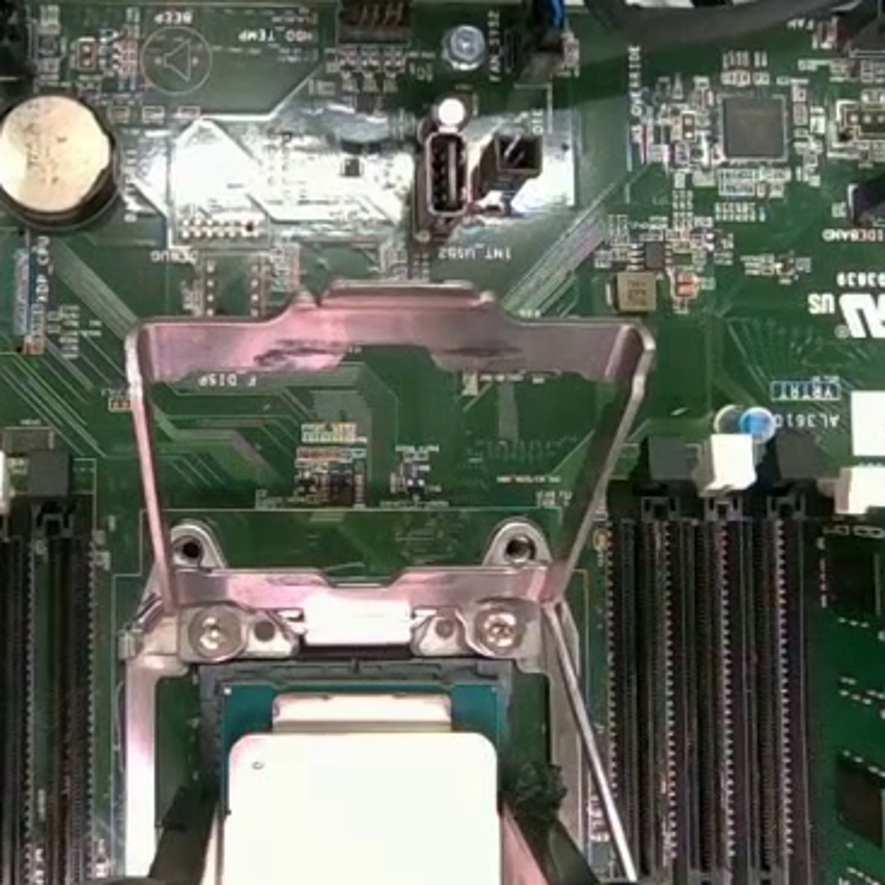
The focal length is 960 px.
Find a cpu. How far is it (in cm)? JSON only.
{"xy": [358, 862], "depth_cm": 14.5}
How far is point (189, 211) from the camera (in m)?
0.165
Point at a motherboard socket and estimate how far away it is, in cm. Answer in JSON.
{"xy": [333, 623], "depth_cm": 15.5}
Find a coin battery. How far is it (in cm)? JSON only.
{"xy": [47, 157], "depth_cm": 15.9}
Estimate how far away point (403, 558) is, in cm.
16.2
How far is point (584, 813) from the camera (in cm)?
16.0
